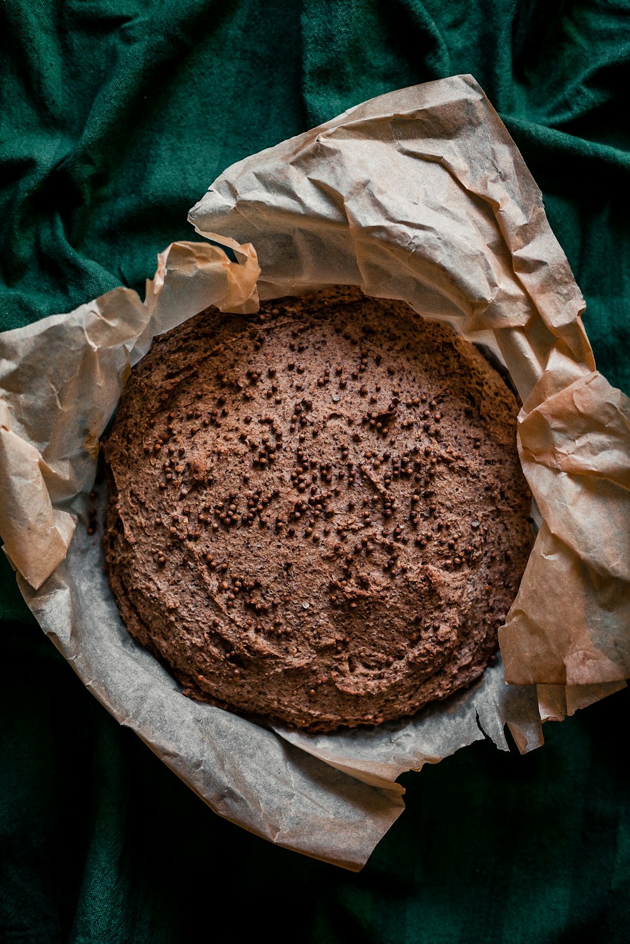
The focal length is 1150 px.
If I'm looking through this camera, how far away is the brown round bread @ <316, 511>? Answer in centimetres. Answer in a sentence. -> The camera sees the brown round bread @ <316, 511> at a depth of 53.2 centimetres.
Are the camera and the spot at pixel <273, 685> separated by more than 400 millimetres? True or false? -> True.
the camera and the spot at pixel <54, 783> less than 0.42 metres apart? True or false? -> False.
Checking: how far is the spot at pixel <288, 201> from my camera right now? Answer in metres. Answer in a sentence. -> The spot at pixel <288, 201> has a depth from the camera of 0.519 metres.
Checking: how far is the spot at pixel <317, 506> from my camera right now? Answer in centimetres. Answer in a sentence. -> The z-distance from the camera to the spot at pixel <317, 506> is 53.2 centimetres.
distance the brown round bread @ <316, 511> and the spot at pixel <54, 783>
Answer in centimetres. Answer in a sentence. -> The actual distance between the brown round bread @ <316, 511> and the spot at pixel <54, 783> is close to 20.8 centimetres.
